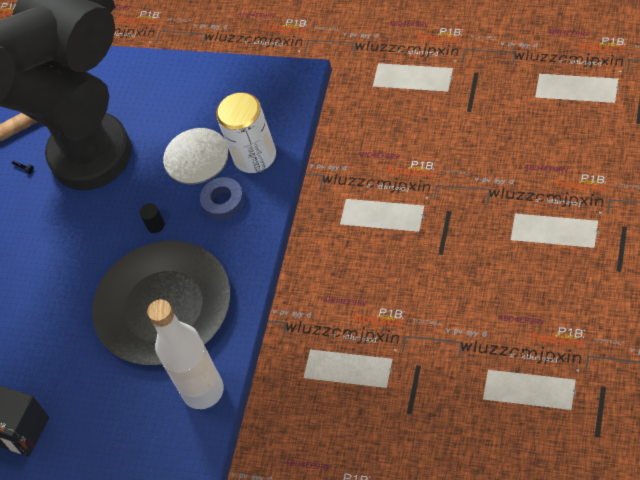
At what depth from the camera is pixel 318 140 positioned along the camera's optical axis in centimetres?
336.7

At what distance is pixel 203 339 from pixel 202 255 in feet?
0.454

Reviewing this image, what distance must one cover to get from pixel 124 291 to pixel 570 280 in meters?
1.165

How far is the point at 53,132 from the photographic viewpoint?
7.409 ft

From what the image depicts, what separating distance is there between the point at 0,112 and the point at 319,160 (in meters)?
1.029

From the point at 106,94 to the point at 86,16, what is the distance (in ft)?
0.516

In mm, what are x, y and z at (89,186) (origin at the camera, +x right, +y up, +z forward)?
(-349, 81, 2322)

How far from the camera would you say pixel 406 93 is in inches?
133.53

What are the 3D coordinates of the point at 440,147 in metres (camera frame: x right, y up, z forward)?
(0.260, 0.199, 3.301)

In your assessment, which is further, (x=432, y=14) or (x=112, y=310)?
(x=432, y=14)

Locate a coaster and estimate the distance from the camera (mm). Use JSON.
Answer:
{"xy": [196, 156], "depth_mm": 2327}

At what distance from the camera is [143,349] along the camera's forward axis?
2159 millimetres

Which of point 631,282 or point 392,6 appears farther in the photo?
point 392,6

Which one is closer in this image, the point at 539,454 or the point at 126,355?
the point at 126,355

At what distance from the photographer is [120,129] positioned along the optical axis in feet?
7.676

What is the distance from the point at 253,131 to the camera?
2211mm

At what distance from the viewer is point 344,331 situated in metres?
3.108

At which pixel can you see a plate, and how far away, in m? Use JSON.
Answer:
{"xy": [150, 281], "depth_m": 2.224}

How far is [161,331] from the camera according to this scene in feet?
6.385
